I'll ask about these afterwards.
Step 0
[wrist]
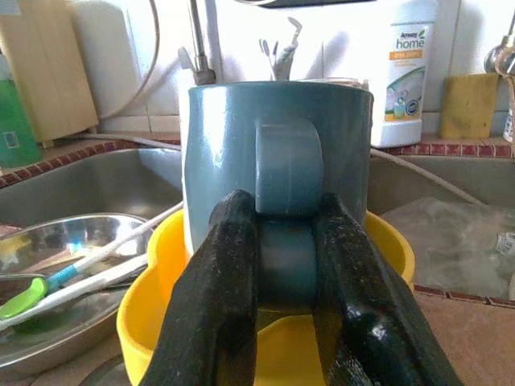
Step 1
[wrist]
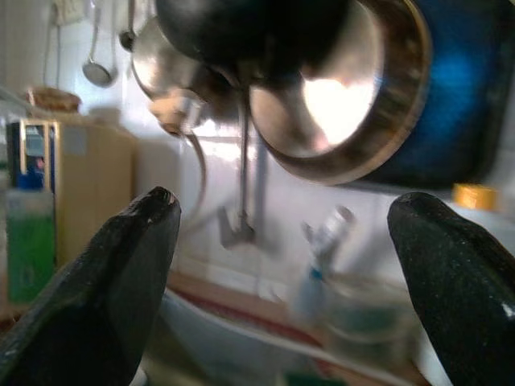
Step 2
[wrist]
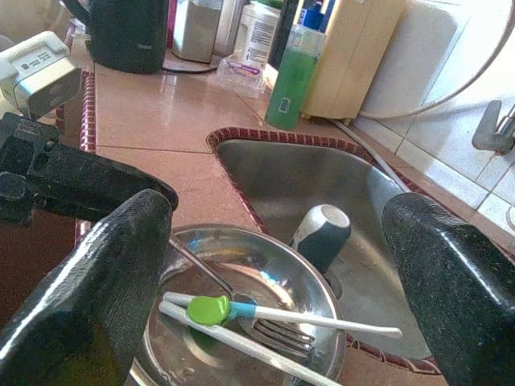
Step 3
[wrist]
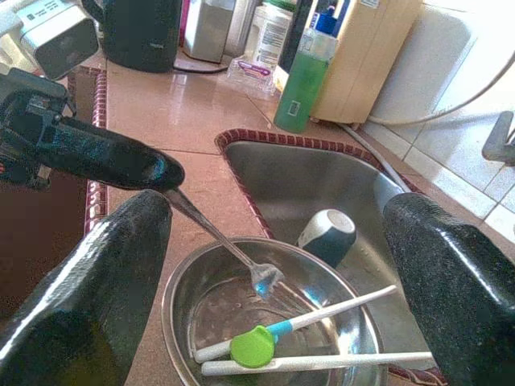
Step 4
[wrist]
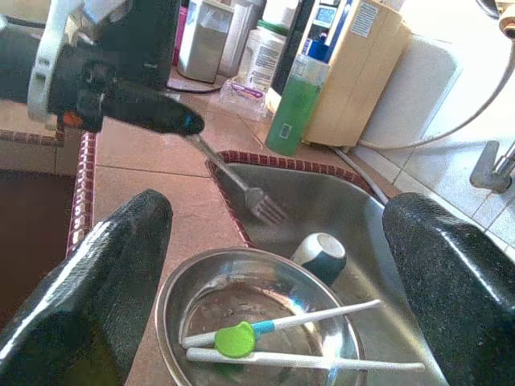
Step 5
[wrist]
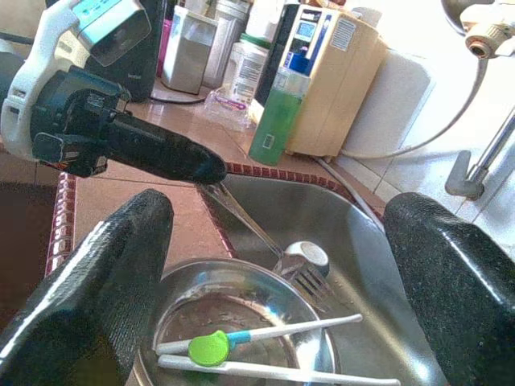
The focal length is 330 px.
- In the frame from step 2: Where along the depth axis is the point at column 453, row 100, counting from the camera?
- From where the picture was taken, the point at column 453, row 100 is about 21.8 inches away.
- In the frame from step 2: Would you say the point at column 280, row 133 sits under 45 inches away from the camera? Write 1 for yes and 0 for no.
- 1
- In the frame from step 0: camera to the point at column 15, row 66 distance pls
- The image puts the point at column 15, row 66 at a depth of 21.4 inches.
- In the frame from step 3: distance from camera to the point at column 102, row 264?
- The camera sees the point at column 102, row 264 at a depth of 2.5 inches.
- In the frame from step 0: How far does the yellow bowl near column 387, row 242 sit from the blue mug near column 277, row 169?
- The yellow bowl near column 387, row 242 lies at a distance from the blue mug near column 277, row 169 of about 3.6 inches.
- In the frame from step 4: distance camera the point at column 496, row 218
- The camera is separated from the point at column 496, row 218 by 19.4 inches.
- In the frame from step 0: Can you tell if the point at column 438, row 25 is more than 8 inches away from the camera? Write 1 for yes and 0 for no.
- 1
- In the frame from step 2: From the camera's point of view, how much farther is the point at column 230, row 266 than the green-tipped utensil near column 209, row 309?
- The offset in depth of the point at column 230, row 266 relative to the green-tipped utensil near column 209, row 309 is 1.9 inches.
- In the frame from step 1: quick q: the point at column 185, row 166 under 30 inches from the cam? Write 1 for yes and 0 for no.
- 1
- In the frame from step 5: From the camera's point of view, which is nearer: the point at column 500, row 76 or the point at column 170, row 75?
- Of the point at column 500, row 76 and the point at column 170, row 75, the lower depth value goes to the point at column 500, row 76.
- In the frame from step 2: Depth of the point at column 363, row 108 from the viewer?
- Along the camera's viewing axis, the point at column 363, row 108 is 28.6 inches out.
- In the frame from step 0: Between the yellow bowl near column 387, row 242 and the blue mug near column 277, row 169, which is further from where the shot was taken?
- Comparing the blue mug near column 277, row 169 with the yellow bowl near column 387, row 242, the object at greater depth is the yellow bowl.
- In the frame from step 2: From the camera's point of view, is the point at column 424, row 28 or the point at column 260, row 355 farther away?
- Of the point at column 260, row 355 and the point at column 424, row 28, the camera is farther from the point at column 424, row 28.
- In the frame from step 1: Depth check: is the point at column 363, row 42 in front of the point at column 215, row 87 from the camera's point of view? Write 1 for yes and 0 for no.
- 1
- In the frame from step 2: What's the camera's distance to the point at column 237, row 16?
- Relative to the camera, the point at column 237, row 16 sits at a depth of 36.7 inches.
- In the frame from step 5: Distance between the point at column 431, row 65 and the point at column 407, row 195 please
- The direct distance between the point at column 431, row 65 and the point at column 407, row 195 works out to 24.3 inches.
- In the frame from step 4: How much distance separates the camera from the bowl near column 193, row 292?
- The camera sees the bowl near column 193, row 292 at a depth of 9.4 inches.
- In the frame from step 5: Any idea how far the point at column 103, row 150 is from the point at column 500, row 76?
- The estimated distance from the point at column 500, row 76 to the point at column 103, row 150 is 22.7 inches.
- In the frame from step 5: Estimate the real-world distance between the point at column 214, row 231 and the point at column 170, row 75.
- The segment joining the point at column 214, row 231 and the point at column 170, row 75 has a length of 24.4 inches.
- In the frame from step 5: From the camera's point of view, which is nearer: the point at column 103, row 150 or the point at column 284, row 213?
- From the camera's viewpoint, the closer of the point at column 103, row 150 and the point at column 284, row 213 is the point at column 103, row 150.
